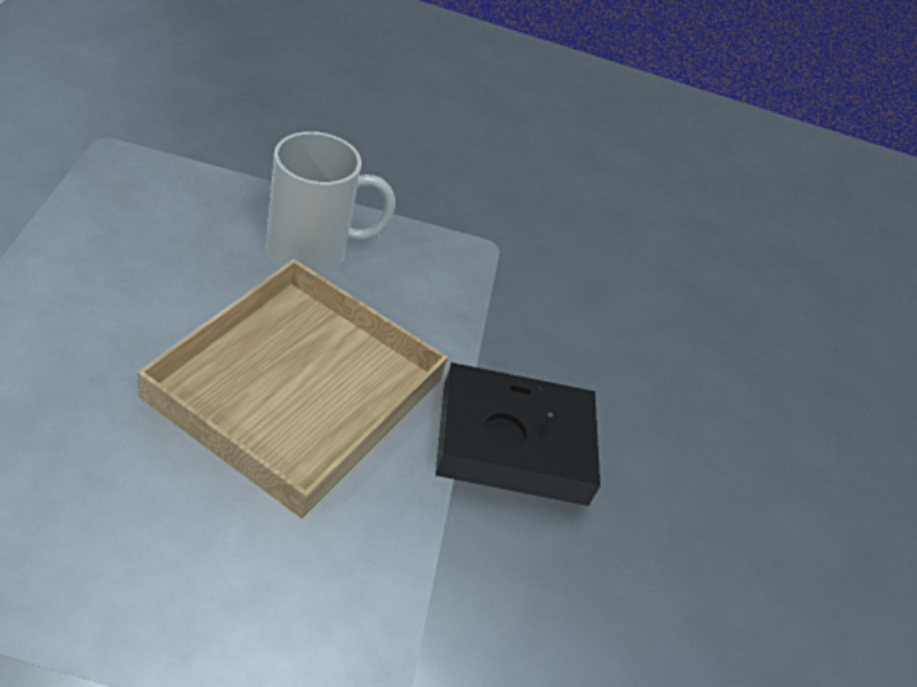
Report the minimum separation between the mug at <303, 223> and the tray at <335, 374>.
1.3 centimetres

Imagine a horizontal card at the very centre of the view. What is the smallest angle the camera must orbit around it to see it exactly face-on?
46°

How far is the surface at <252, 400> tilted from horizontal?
0°

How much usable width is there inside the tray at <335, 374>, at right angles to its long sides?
15.6 centimetres

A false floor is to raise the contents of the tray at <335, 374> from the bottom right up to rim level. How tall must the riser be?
2.6 centimetres

